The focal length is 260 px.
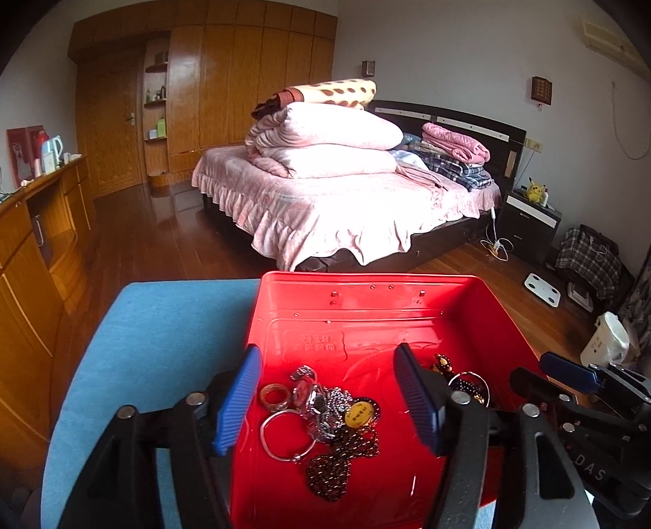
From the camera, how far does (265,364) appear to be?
226mm

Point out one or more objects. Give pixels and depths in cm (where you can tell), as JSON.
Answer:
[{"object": "red tin box", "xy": [369, 301], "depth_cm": 27.5}, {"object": "silver chain", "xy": [334, 400]}, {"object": "wooden cabinet", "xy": [26, 247]}, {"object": "blue table cover", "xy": [160, 330], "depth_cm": 24.5}]

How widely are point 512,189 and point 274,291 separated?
7.693 ft

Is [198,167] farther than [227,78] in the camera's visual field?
No

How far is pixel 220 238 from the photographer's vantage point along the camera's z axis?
5.066ft

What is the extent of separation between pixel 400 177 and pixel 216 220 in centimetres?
132.0

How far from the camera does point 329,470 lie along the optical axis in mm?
139

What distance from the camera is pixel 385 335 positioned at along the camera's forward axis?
0.889 feet

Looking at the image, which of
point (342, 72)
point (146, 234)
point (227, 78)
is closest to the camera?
point (146, 234)

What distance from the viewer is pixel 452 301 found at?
284 millimetres

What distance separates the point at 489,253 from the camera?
162.6 cm

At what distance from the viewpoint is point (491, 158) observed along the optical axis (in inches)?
71.66

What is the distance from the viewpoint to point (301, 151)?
0.940m

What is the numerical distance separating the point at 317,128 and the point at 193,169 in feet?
8.119

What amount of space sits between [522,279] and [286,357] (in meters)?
1.764

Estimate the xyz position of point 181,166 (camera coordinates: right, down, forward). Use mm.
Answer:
(-1716, -1195, 2574)

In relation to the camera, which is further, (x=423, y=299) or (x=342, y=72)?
(x=342, y=72)

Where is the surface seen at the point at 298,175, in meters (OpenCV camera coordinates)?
(-0.103, -0.343, 0.947)
